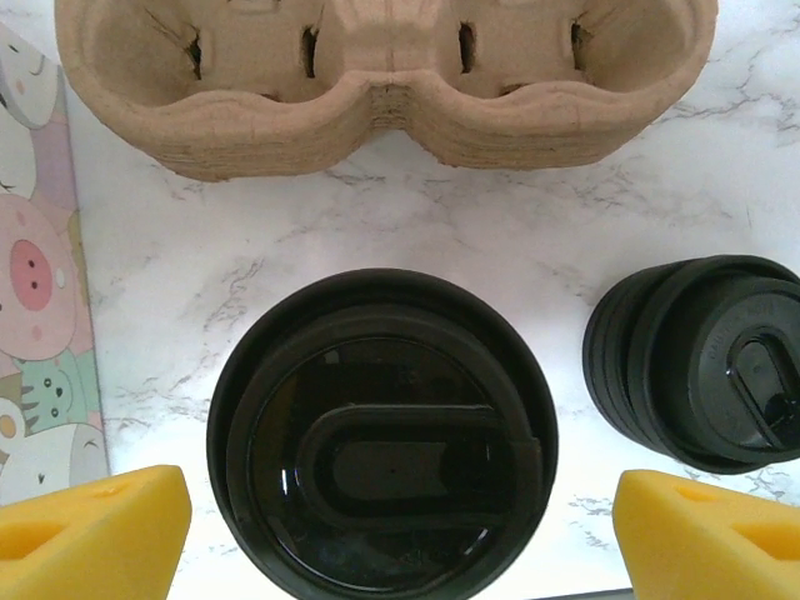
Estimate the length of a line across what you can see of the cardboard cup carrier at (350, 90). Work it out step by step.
Real size ≈ 19.6 cm
Edge pixels: (75, 90), (688, 90)
Apparent size = 688 − 75 = 613 px
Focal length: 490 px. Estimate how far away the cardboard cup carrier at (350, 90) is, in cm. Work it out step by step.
Depth = focal length × real size / apparent size = 490 × 19.6 / 613 = 15.7 cm
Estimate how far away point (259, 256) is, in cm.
23.7
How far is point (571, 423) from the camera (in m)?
0.235
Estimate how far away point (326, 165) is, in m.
0.191
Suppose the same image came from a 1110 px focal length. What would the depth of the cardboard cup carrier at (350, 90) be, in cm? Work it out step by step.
Depth = focal length × real size / apparent size = 1110 × 19.6 / 613 = 35.5 cm
